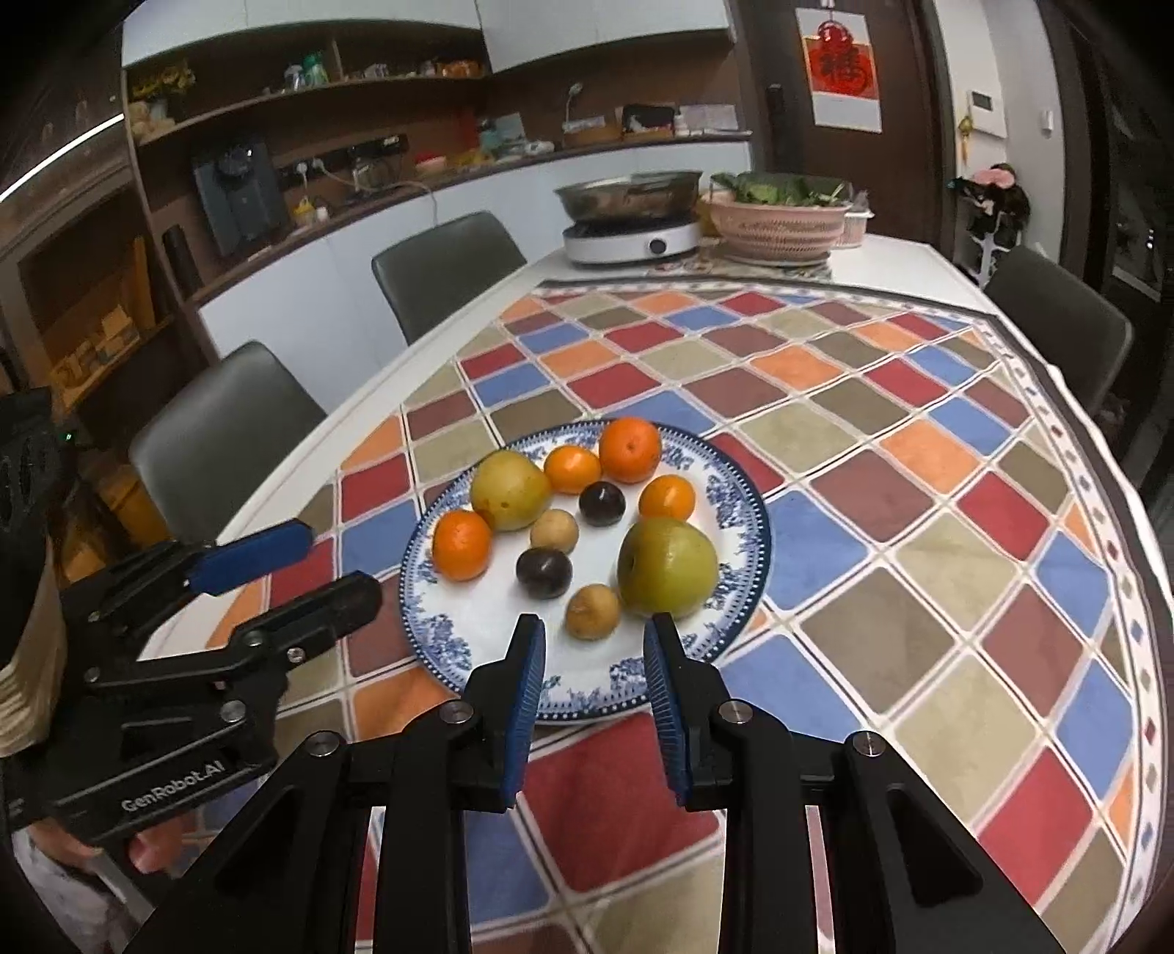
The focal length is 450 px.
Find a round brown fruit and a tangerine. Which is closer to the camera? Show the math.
Round brown fruit: at (593, 610), depth ≈ 20.0 cm
Tangerine: at (462, 541), depth ≈ 23.9 cm
Depths: 20.0 < 23.9
Closer to the camera: round brown fruit
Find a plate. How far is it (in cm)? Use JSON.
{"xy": [458, 627], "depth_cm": 22.9}
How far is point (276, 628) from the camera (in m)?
0.101
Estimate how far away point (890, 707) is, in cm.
15.9
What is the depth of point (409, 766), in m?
0.061
